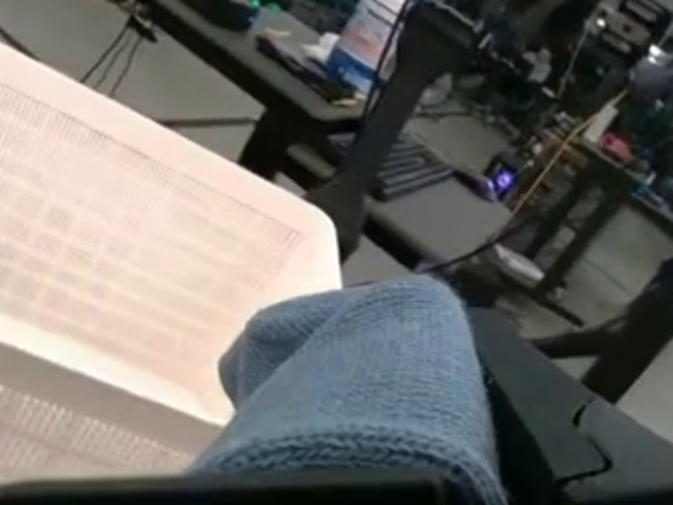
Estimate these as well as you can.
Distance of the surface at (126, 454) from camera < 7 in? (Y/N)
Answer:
N
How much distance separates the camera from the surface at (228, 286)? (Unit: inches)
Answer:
24.4 in
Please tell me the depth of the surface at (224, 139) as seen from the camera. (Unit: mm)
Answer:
3793 mm
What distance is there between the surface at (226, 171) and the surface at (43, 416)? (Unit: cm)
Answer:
29.8 cm
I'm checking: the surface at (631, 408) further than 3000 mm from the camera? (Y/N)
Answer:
Y
